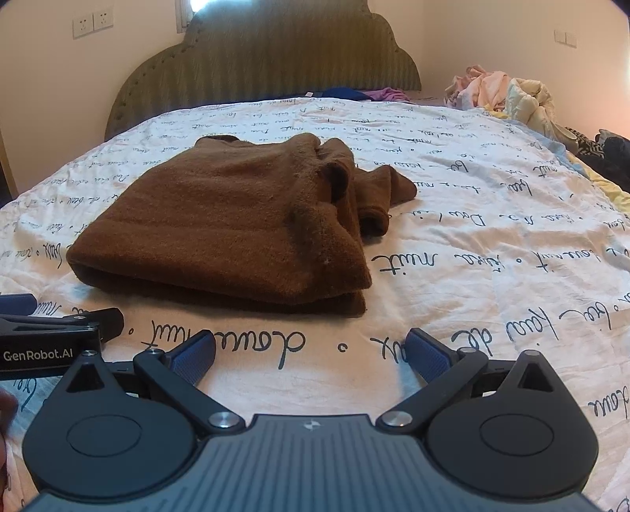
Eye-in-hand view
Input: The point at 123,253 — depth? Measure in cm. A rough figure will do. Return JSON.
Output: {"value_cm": 15}
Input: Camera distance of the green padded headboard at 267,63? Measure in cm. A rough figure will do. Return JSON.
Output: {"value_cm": 112}
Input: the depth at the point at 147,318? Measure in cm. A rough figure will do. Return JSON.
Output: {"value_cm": 15}
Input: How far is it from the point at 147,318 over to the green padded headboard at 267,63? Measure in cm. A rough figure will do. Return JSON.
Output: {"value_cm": 136}
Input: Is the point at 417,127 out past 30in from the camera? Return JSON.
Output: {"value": false}
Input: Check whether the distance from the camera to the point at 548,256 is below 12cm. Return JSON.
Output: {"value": false}
